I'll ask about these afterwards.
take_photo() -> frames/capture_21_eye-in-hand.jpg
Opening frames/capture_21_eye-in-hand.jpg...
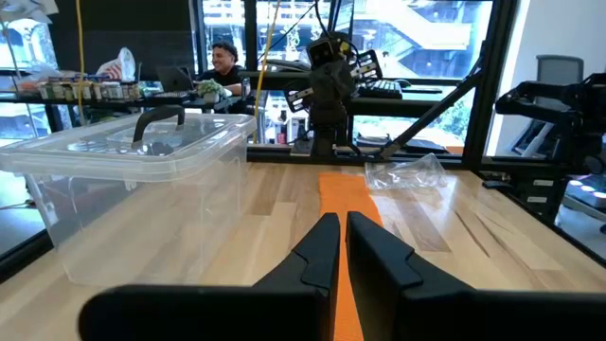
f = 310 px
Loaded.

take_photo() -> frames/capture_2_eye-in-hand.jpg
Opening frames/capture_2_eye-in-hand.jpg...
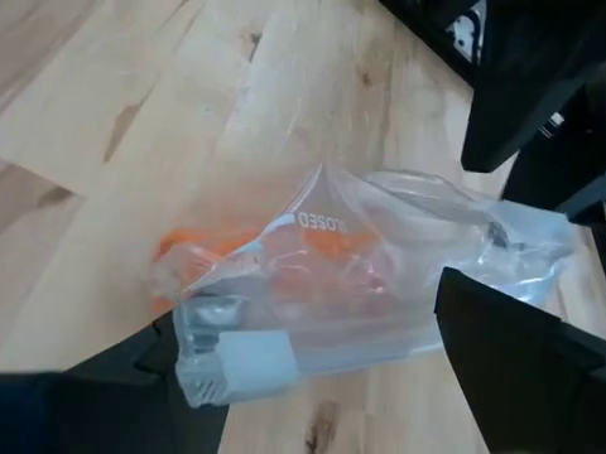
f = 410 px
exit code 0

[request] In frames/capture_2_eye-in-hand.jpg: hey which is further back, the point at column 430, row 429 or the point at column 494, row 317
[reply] The point at column 430, row 429
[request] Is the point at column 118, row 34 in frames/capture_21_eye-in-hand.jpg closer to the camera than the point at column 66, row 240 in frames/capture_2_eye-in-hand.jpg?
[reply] No
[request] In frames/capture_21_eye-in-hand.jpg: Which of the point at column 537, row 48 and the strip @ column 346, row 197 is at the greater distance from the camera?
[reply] The point at column 537, row 48
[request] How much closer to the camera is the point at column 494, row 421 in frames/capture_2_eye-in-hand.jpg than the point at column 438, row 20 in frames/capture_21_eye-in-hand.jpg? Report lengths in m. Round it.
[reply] 2.7 m
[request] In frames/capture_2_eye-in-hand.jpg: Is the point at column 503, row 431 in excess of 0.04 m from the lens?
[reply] Yes
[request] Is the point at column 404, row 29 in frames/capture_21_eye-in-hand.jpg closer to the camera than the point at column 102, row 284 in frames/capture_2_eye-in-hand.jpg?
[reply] No
